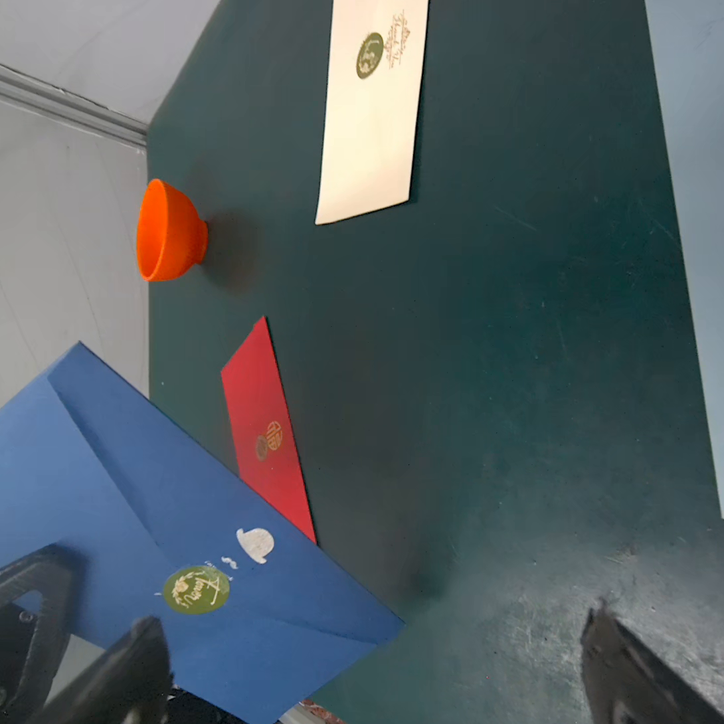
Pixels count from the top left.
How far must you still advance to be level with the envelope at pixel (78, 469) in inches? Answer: 3.3 inches
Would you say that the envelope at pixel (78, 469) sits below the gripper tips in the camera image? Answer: No
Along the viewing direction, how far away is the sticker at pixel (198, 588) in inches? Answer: 8.4 inches
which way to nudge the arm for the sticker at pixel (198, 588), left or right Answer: Left
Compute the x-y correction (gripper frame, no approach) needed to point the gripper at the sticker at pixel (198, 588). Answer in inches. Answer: Left: 3.2 inches, then down: 3.4 inches
